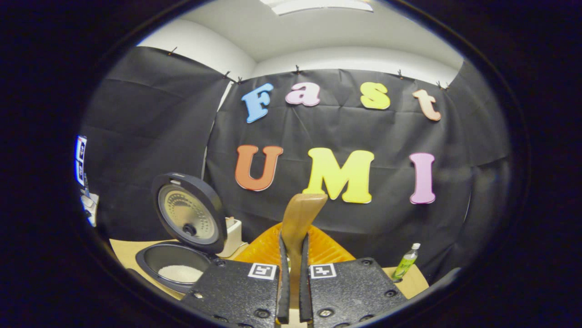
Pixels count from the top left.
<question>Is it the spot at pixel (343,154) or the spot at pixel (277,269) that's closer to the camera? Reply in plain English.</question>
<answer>The spot at pixel (277,269) is nearer.</answer>
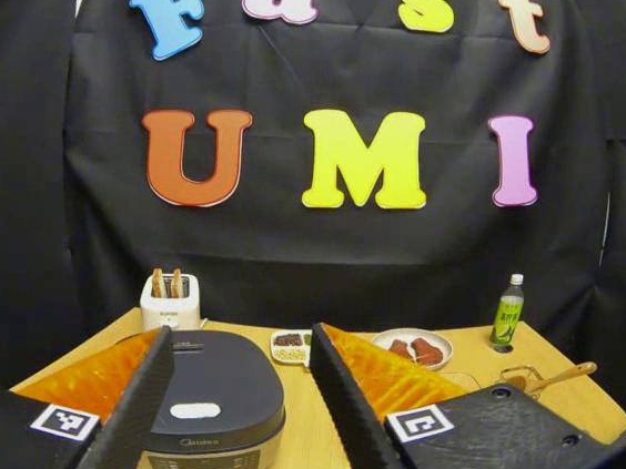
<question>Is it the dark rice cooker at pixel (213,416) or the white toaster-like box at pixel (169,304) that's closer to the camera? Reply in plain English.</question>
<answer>The dark rice cooker is nearer.</answer>
